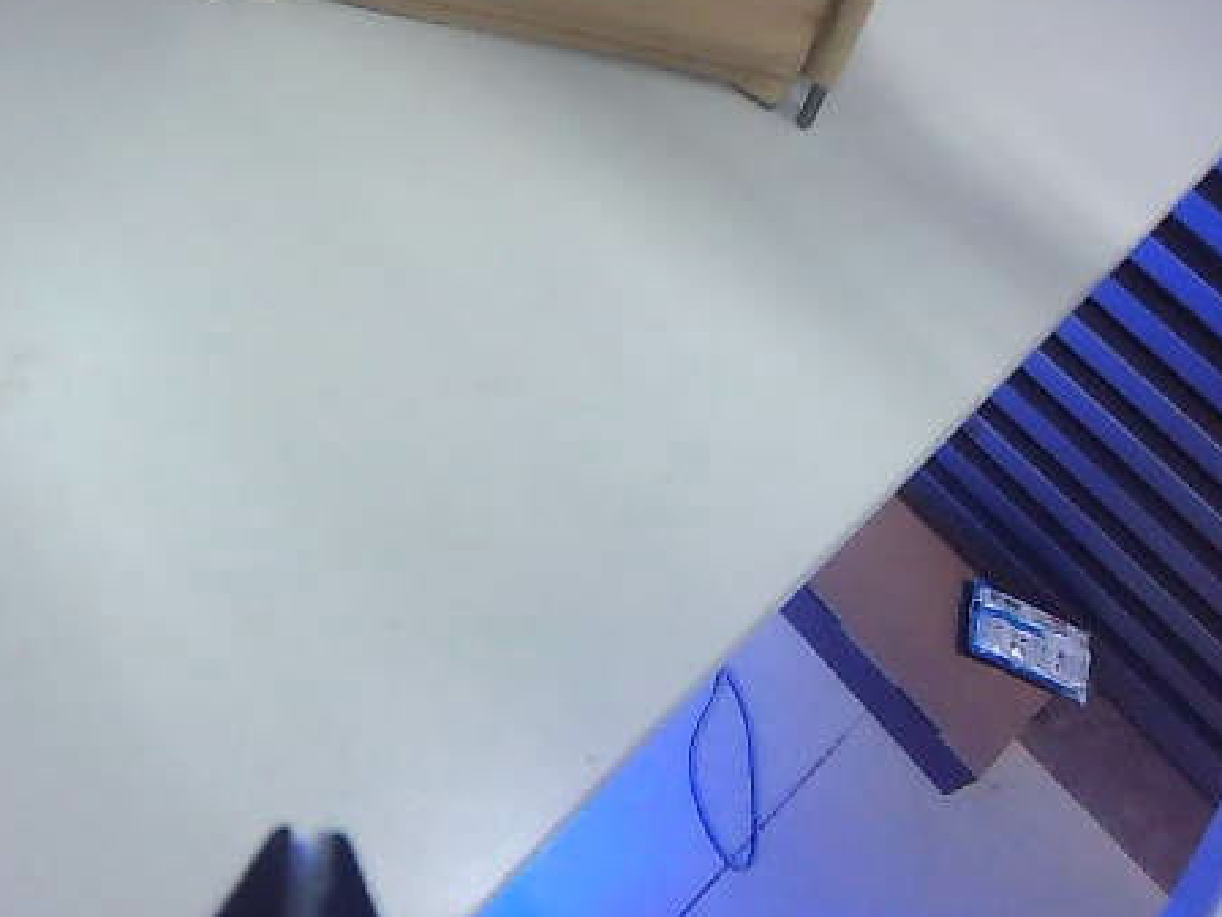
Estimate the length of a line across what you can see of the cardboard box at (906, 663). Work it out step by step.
True size ≈ 13.9 cm
Edge pixels: (860, 704), (962, 614)
Size in pixels = √((962 - 860)² + (704 - 614)²) = 136 px
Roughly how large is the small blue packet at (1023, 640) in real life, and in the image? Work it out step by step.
True size ≈ 13.6 cm
Edge pixels: (965, 611), (1089, 673)
Size in pixels = √((1089 - 965)² + (673 - 611)²) = 139 px
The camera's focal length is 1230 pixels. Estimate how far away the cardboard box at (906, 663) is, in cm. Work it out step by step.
Depth = focal length · true size / size in pixels = 1230 · 13.9 / 136 = 125.7 cm
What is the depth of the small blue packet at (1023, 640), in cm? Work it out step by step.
Depth = focal length · true size / size in pixels = 1230 · 13.6 / 139 = 120.3 cm
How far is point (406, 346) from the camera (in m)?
0.307
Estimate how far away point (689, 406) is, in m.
0.318
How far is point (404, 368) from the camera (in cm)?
30.3
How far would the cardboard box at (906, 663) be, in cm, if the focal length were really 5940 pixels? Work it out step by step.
Depth = focal length · true size / size in pixels = 5940 · 13.9 / 136 = 607.1 cm
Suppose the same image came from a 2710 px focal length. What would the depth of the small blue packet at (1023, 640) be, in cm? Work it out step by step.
Depth = focal length · true size / size in pixels = 2710 · 13.6 / 139 = 265.2 cm
